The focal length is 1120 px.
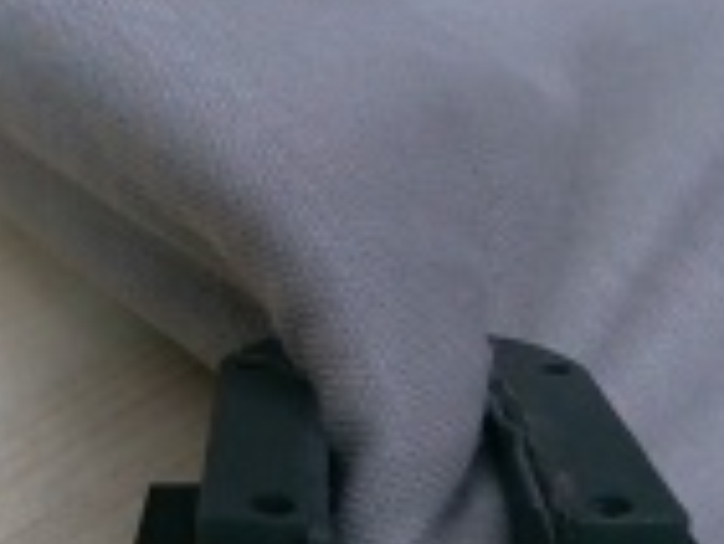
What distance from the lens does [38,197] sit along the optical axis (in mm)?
105

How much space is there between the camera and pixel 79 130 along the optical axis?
3.52 inches

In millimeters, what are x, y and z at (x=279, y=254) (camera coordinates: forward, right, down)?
(85, -6, -1)

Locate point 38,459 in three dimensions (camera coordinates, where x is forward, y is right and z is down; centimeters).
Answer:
(13.4, -4.0, 2.3)

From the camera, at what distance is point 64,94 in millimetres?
89

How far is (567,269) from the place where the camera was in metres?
0.127

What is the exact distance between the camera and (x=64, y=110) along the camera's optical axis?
89 mm

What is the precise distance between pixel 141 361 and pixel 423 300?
0.197 ft

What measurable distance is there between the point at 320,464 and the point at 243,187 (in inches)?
0.86

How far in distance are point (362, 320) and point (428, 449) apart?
0.011m

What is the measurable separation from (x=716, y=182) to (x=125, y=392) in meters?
0.081

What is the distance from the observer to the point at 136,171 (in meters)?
0.088

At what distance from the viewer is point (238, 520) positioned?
72 mm

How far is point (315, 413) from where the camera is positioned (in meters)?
0.086

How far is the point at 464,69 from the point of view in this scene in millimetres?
121

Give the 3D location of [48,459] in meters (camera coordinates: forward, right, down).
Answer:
(0.134, -0.039, 0.023)

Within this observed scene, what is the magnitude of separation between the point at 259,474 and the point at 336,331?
0.042 feet

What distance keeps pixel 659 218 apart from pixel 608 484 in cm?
6.8
